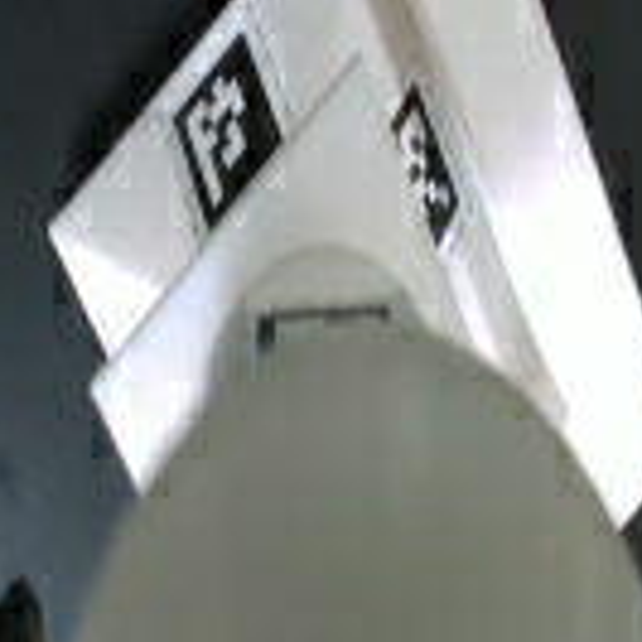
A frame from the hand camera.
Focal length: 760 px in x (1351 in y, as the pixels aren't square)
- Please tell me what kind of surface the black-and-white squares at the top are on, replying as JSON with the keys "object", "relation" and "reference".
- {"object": "black-and-white squares", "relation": "on", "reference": "white panels"}
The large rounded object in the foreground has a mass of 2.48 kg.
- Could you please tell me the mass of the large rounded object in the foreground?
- Its mass is 2.48 kg.
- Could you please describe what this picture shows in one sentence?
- A large, blurry, rounded grey-green object fills the foreground, with angular white panels bearing black-and-white square markers behind it against a dark background.
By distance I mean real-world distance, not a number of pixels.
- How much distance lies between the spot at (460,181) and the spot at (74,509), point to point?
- Approximately 0.11 meters
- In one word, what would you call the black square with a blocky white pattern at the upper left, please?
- Marker
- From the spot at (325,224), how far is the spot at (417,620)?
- Approximately 0.06 meters
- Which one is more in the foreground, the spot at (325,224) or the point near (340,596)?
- The point near (340,596)
